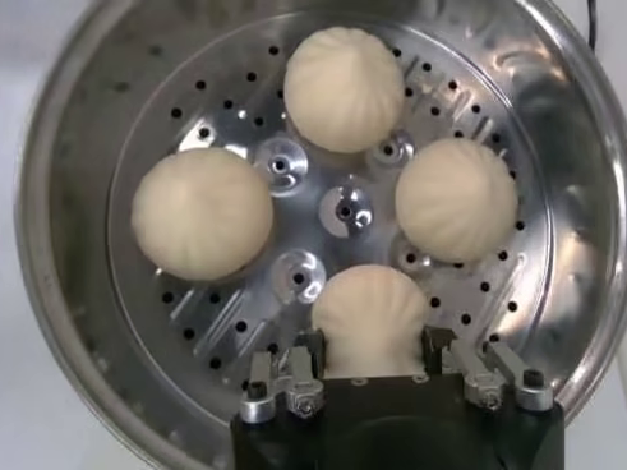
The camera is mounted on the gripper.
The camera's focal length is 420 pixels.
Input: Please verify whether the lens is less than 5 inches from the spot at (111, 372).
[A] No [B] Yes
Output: A
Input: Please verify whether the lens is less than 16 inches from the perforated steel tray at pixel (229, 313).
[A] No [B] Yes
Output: B
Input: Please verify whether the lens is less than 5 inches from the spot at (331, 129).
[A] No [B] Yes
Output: A
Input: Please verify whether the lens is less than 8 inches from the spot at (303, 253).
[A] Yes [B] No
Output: B
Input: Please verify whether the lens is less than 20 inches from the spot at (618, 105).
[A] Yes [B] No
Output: A
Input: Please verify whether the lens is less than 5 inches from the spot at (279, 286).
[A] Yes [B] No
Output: B
